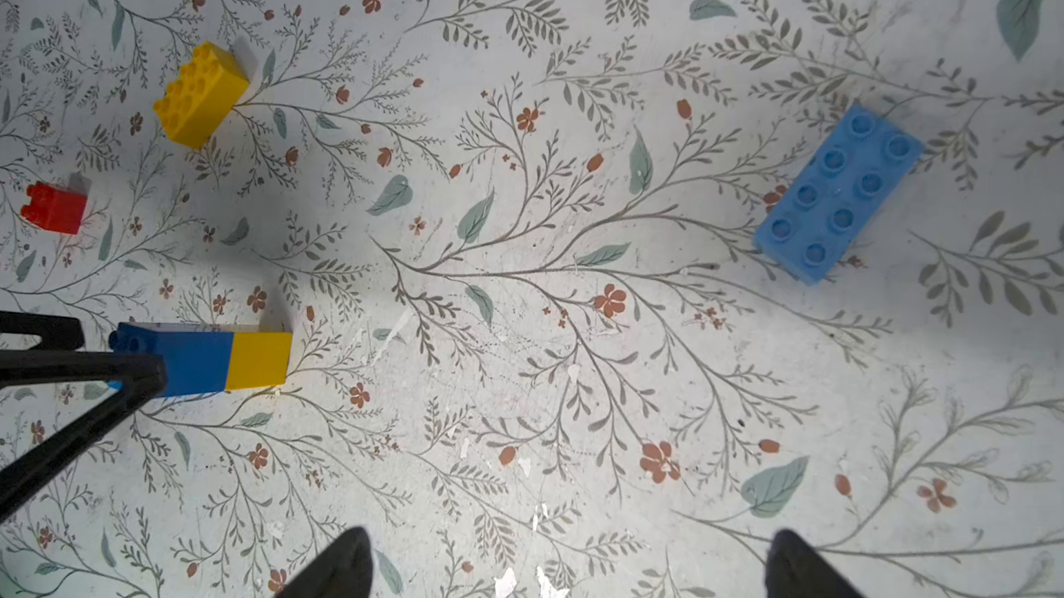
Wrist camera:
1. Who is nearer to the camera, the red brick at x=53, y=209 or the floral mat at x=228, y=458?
the floral mat
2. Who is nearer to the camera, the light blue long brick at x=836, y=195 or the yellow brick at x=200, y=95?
the light blue long brick
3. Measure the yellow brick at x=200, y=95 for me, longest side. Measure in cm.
7.0 cm
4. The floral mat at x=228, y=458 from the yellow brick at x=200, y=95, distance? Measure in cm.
23.1 cm
